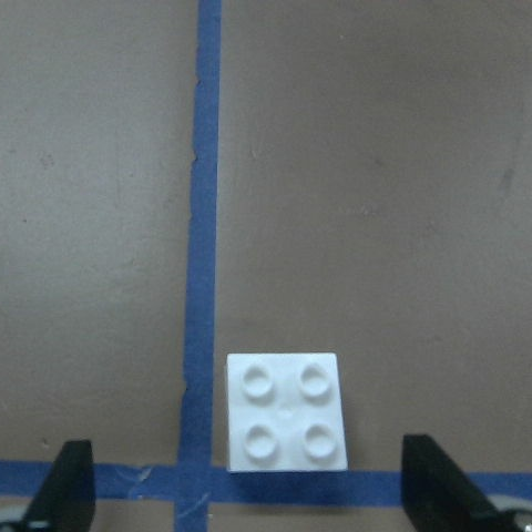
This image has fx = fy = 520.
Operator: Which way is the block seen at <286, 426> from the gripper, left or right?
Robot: right
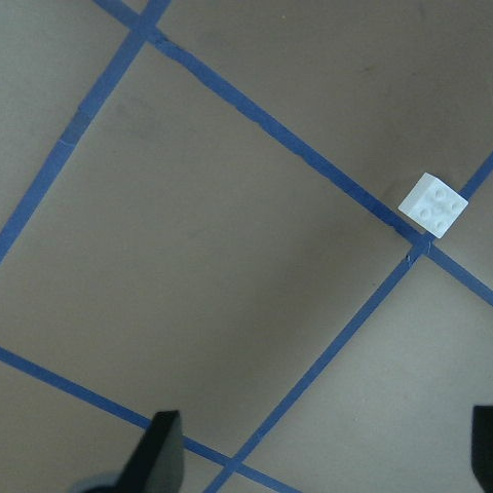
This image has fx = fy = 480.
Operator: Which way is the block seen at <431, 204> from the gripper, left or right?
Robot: right
